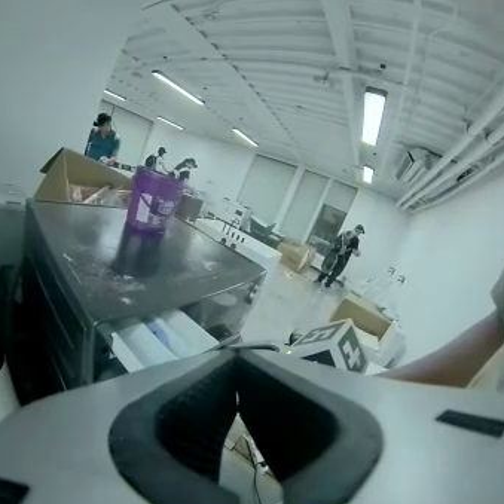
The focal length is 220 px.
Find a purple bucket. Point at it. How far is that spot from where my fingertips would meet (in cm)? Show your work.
Where the fingertips would meet: pixel (248, 340), depth ≈ 11.0 cm
Purple bucket: pixel (156, 194), depth ≈ 62.5 cm
Ahead = object depth - fingertip depth = 62.5 - 11.0 = 51.5 cm
Right of the fingertips ≈ -23.0 cm
Down from the fingertips ≈ -17.9 cm
Total distance = sqrt(ahead^2 + right^2 + down^2) = sqrt(51.5^2 + (-23.0)^2 + (-17.9)^2) = 59.2 cm
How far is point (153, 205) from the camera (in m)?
0.633
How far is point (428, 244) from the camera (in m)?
2.852
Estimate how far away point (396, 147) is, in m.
2.864
